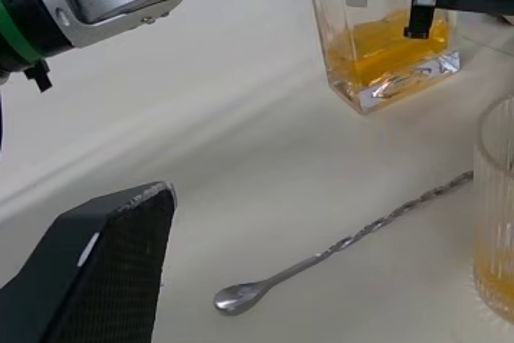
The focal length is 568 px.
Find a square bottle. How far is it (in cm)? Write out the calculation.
Pixel: (385, 54)
Edges: (320, 52), (453, 43)
Apparent span = √((453 − 320)² + (52 − 43)²) = 133 px
Physical span ≈ 9.6 cm
Depth = focal length × physical span / apparent span = 568 × 9.6 / 133 = 41.0 cm
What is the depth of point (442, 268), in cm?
29.5
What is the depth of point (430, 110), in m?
0.402
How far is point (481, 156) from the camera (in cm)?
22.0
